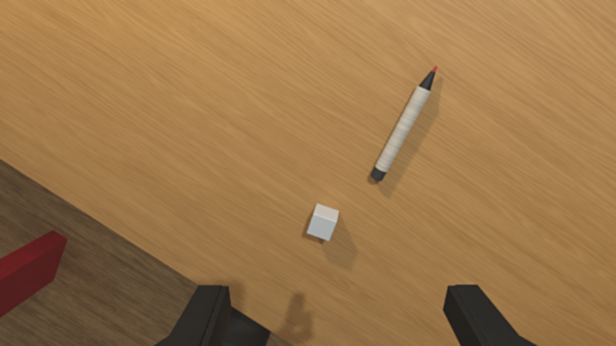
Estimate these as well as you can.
In this picture, how far from the camera is point x=549, y=12?

I'd say 282 mm.

Tell me the distance from the viewpoint to the cube located at x=322, y=222.

Close to 366 mm.

If I'm looking through this camera, how far away is the marker located at x=403, y=127?

Looks like 325 mm.

Based on this photo, what's the distance between point x=30, y=109 and the cube located at x=322, y=222?

Estimated: 424 mm.

What's farther from the viewpoint: point x=299, y=276 or point x=36, y=280?

Point x=36, y=280.

Need depth of point x=156, y=95 from the camera.

Around 379 mm.

